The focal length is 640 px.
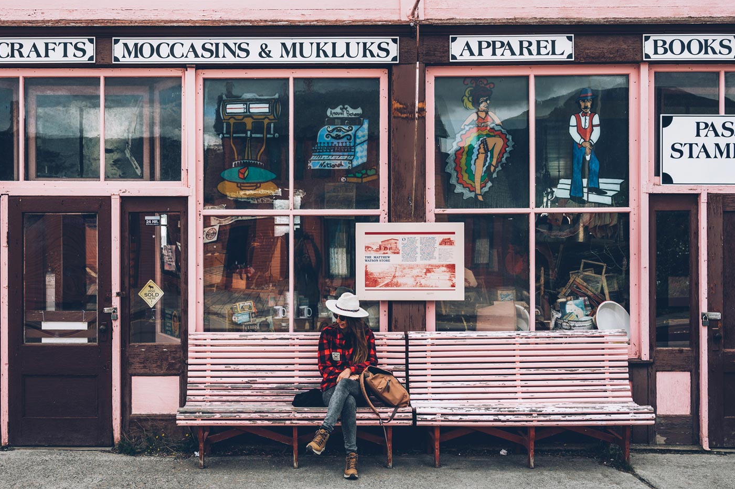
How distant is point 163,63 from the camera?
6.27 metres

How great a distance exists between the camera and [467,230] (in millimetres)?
6493

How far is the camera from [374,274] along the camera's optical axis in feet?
20.8

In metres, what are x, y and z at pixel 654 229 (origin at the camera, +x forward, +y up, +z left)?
(6.48, 0.15, -2.85)

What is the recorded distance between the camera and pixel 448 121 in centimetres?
650

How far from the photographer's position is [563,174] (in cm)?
651

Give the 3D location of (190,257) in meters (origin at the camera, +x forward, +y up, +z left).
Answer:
(6.32, -0.13, 1.75)

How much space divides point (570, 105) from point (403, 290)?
251cm

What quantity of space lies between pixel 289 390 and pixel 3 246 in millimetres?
3161

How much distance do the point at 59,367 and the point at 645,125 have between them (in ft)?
20.5

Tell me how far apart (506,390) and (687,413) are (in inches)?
74.8

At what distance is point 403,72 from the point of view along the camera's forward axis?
6.31 meters

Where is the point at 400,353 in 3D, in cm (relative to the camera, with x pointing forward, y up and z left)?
(619, -105, -31)

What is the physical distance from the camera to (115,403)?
6252 mm

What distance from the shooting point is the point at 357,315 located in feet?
18.7

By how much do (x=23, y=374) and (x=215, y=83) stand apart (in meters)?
3.44

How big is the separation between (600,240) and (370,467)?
125 inches

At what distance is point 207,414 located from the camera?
5.62m
